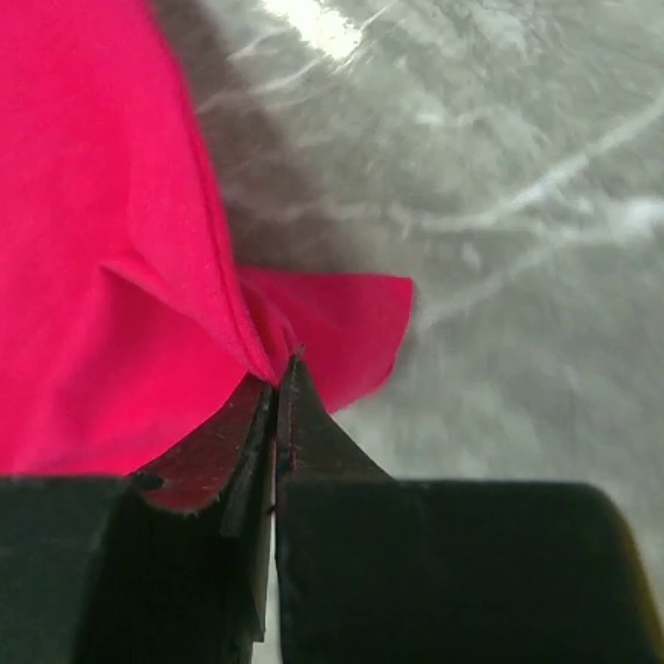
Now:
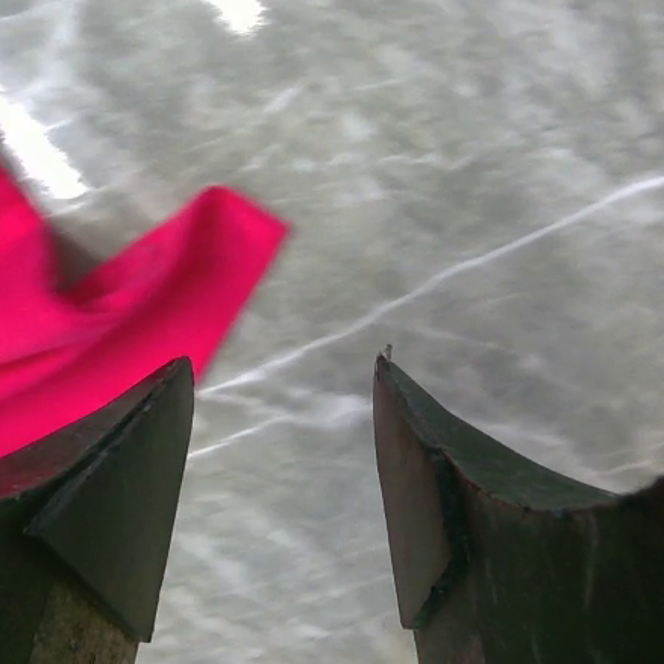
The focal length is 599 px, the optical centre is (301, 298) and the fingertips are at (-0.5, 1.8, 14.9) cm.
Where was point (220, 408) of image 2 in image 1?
[497, 237]
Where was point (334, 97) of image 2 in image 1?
out of view
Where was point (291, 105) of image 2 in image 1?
out of view
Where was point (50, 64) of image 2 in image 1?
out of view
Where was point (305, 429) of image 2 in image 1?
[595, 248]
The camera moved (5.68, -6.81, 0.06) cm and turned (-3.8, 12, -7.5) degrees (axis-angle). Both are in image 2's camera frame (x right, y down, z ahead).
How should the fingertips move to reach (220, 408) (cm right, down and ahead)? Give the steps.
In image 1: (497, 237)
Lens distortion: small
Corrected for the turn = (497, 237) rotated by (3.8, -12, 7.5) degrees = (375, 217)
Disparity in y = 217 - 408 = -191 px
Pixels from centre = 217 - 298 = -81 px
Depth = (focal length * move down - pixels from centre * move ahead) / disparity = (599 * (-6.81) - (-81) * 0.06) / (-191) = (-4079.19 - (-4.86)) / (-191) = -4074.33 / (-191) = 21.3 cm
Right of the camera = (x - centre x) * depth / focal length = (220 - 301) * 21.3 / 599 = -2.9 cm
Down from the camera = (y - centre y) * depth / focal length = (408 - 298) * 21.3 / 599 = 3.9 cm
From the fingertips = (right, down, depth) - fingertips = (-2.9, 3.9, 21.3) - (-0.5, 1.8, 14.9) = (-2.4, 2.1, 6.4) cm
Between the fingers? no
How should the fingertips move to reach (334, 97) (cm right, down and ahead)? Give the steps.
In image 1: out of view, so can't triangulate
Depth by eye: about 18.1 cm
Right of the camera = (x - centre x) * depth / focal length = (334 - 301) * 18.1 / 599 = 1.0 cm
Down from the camera = (y - centre y) * depth / focal length = (97 - 298) * 18.1 / 599 = -6.1 cm
From the fingertips = (right, down, depth) - fingertips = (1.0, -6.1, 18.1) - (-0.5, 1.8, 14.9) = (1.5, -7.9, 3.2) cm
Between the fingers? no
